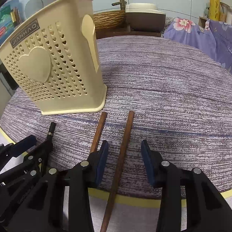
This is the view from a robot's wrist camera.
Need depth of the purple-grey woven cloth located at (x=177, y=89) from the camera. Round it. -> It's roughly 17 centimetres from the lens.
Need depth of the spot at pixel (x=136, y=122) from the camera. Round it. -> It's roughly 15 centimetres from the lens.
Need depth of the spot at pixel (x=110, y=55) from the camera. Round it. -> It's roughly 28 centimetres from the lens.
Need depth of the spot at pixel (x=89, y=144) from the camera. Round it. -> It's roughly 14 centimetres from the lens.
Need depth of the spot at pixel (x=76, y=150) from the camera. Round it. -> It's roughly 13 centimetres from the lens.
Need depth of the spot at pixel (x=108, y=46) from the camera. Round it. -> It's roughly 32 centimetres from the lens.
